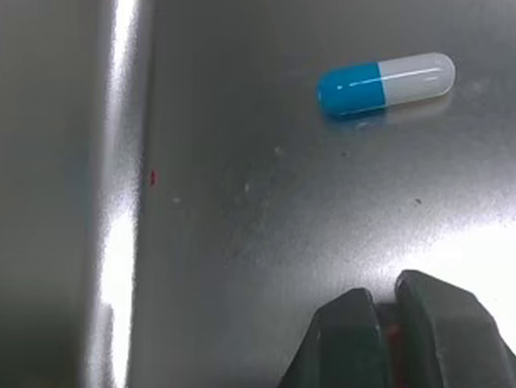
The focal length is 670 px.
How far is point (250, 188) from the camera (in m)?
0.108
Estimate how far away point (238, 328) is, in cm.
10.3
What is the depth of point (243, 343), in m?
0.103
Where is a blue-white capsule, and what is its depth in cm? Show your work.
Pixel: (354, 90)
Endpoints: (317, 97), (454, 74)
Apparent size = √((454 − 317)² + (97 − 74)²) = 139 px
Physical size ≈ 2.2 cm
Depth = focal length × physical size ÷ apparent size = 670 × 2.2 ÷ 139 = 10.6 cm
